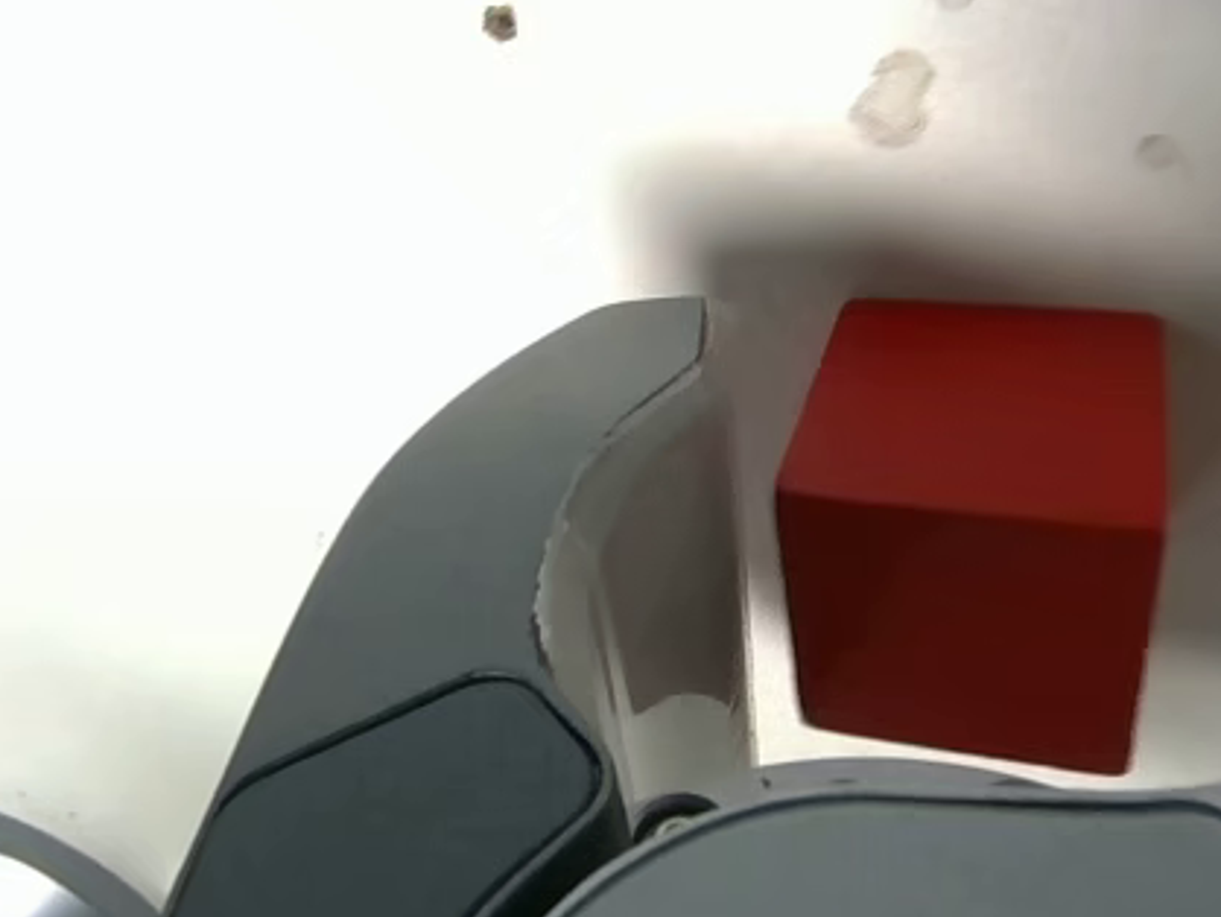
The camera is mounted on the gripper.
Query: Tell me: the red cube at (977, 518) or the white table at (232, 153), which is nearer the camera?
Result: the red cube
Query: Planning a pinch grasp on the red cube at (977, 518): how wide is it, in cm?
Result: 3.8 centimeters
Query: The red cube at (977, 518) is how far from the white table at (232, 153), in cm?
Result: 12.2 centimeters
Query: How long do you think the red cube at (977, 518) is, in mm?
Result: 53 millimeters
